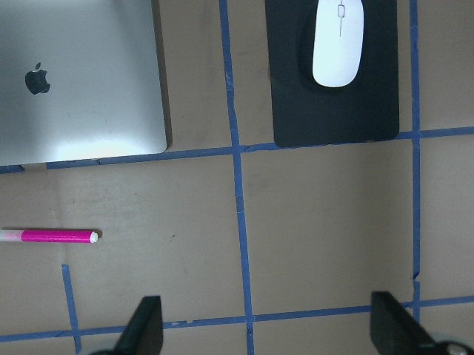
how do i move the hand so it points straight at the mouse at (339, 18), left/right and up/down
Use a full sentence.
To center the mouse at (339, 18) on the tool axis, the gripper moves 0.108 m right and 0.220 m up.
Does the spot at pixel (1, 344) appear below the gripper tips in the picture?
Yes.
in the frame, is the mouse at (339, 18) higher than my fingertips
Yes.
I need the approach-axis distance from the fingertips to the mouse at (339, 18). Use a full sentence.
The fingertips would draw even with the mouse at (339, 18) after a forward move of 0.278 m.
